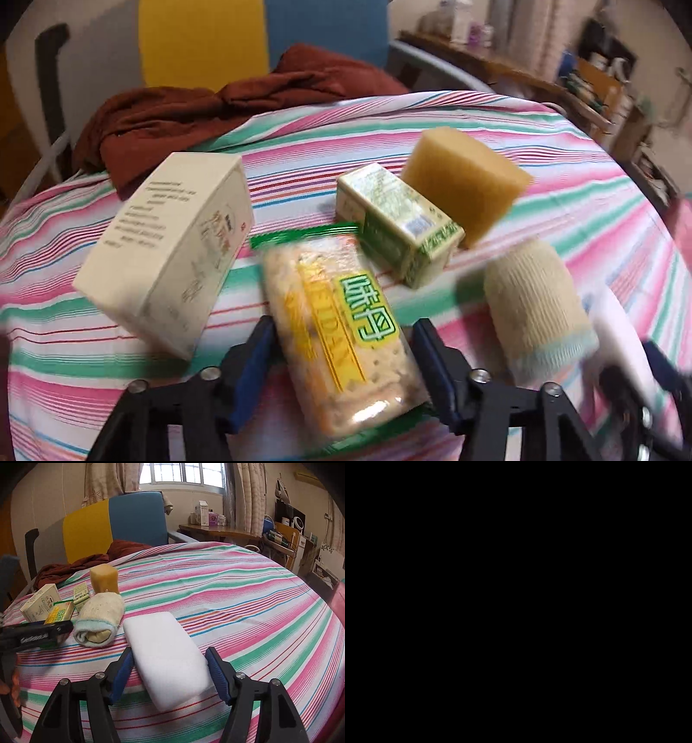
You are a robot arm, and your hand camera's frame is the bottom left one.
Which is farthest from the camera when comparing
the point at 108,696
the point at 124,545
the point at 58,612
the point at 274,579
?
the point at 124,545

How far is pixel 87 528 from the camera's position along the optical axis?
0.641 m

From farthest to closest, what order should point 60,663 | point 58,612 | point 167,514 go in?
point 167,514 → point 58,612 → point 60,663

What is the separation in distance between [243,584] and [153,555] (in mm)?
265

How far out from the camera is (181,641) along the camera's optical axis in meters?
0.121

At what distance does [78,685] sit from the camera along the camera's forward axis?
0.060 meters

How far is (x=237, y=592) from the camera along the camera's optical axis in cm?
20.8

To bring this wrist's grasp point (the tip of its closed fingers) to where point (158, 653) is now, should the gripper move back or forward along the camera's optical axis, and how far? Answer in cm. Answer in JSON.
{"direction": "back", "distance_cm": 2.2}

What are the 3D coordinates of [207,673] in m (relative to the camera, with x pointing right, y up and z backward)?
(0.032, -0.051, -0.100)

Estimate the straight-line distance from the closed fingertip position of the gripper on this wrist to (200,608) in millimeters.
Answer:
80

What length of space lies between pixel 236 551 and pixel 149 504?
71.8 centimetres

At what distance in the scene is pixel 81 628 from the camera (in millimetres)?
120

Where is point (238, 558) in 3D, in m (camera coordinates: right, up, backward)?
(0.210, 0.168, -0.340)

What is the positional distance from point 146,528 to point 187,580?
2.435 ft

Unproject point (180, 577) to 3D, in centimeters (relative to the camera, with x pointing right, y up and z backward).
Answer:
(2.2, 7.3, -25.9)

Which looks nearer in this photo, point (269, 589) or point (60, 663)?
point (60, 663)

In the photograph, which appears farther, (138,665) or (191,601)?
(191,601)

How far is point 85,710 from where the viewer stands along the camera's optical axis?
0.268ft

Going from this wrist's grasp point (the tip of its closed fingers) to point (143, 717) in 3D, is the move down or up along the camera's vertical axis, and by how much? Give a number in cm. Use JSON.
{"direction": "down", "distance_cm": 5.0}

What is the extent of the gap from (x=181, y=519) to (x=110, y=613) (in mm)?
1266

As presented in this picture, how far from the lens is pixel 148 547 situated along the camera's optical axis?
1.804ft

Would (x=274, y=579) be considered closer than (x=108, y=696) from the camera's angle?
No

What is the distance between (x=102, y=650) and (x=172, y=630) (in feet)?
0.286

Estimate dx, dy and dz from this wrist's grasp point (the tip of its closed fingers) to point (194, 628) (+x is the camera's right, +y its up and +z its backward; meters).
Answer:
(0.029, 0.018, -0.028)

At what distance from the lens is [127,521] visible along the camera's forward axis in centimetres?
69.8

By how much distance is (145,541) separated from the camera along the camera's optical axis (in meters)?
0.794

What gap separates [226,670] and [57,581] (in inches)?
17.10
